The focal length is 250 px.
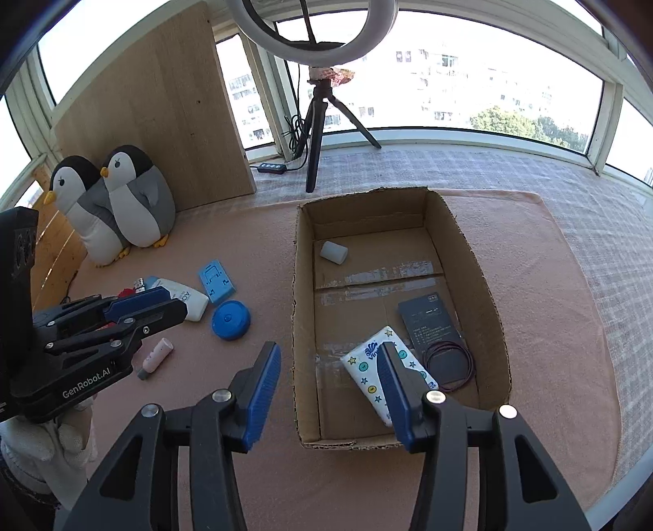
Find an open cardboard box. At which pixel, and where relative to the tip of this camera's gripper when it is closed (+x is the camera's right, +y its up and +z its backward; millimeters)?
(481, 282), offset (138, 37, -69)

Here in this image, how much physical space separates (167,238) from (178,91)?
28.9 cm

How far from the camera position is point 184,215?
459mm

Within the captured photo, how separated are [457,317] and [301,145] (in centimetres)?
41.5

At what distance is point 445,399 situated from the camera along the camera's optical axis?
73 mm

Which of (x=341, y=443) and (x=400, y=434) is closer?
(x=400, y=434)

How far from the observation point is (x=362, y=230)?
0.321 meters

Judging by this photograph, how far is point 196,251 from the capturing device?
1.245 ft

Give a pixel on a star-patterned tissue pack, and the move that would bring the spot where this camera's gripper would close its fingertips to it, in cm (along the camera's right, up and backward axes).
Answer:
[367, 372], offset (3.2, -3.7, -7.0)

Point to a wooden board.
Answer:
(163, 114)

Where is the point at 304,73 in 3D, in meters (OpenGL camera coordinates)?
(-0.045, 0.410, -0.365)

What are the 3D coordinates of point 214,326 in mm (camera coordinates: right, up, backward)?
(-136, -52, -279)

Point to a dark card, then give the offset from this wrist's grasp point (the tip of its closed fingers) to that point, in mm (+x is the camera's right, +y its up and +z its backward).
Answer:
(429, 318), offset (104, 0, -116)

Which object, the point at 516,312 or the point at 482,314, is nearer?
the point at 482,314

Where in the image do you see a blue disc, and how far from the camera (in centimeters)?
[231,320], 27.9 centimeters

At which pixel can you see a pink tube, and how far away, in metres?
[155,357], 0.263 metres

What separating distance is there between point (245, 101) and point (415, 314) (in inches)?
20.77

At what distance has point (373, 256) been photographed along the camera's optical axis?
303 mm

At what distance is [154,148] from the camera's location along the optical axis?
0.358m

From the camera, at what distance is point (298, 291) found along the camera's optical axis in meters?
0.232

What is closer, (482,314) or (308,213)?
(482,314)

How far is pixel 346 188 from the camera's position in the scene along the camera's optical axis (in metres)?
0.401

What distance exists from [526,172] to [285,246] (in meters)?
0.513
